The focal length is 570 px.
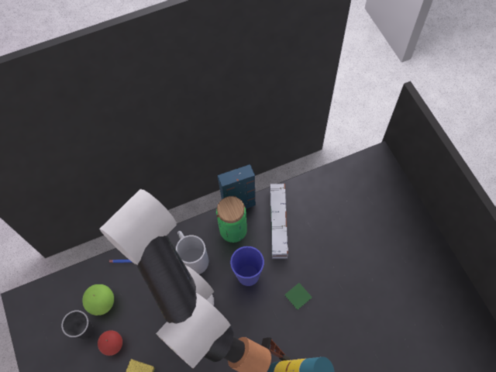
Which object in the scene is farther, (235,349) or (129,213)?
(235,349)

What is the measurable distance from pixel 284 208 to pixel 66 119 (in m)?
0.638

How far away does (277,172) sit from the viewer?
2.324 metres

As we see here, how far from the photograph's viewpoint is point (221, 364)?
1417 mm

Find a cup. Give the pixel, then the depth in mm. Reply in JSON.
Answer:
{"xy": [247, 265], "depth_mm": 1522}

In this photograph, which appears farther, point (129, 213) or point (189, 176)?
point (189, 176)

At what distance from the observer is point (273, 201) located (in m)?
1.561

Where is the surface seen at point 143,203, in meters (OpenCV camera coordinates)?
(-0.191, 0.032, 1.038)

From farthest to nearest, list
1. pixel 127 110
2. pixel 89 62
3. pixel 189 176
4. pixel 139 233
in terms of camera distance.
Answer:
pixel 189 176
pixel 127 110
pixel 89 62
pixel 139 233

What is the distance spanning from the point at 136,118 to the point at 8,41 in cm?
136.3

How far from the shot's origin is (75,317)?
142.3 cm

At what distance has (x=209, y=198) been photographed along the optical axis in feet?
7.482

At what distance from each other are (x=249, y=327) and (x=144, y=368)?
280 mm

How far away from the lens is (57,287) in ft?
4.960

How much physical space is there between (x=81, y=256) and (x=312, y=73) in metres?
1.124

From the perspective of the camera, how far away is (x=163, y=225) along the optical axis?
1044 millimetres

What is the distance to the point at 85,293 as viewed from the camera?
56.68 inches

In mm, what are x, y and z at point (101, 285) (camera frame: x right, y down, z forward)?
(-377, 256, 1452)
